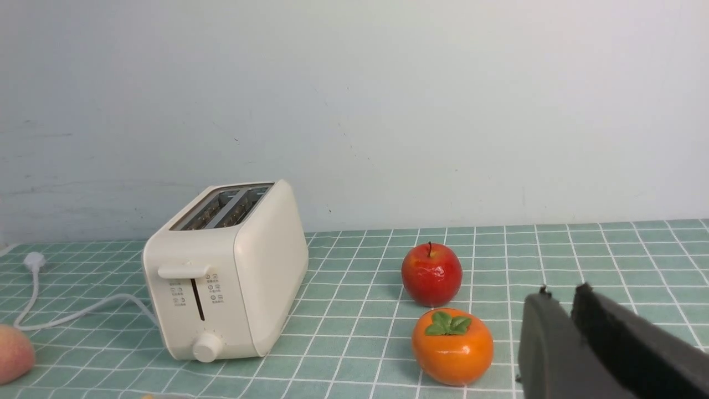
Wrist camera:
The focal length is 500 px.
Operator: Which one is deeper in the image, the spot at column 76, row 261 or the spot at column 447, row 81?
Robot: spot at column 76, row 261
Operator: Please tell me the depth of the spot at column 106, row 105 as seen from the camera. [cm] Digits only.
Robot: 94.2
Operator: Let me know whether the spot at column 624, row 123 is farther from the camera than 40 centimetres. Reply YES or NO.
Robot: YES
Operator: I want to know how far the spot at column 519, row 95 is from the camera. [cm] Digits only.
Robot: 77.1
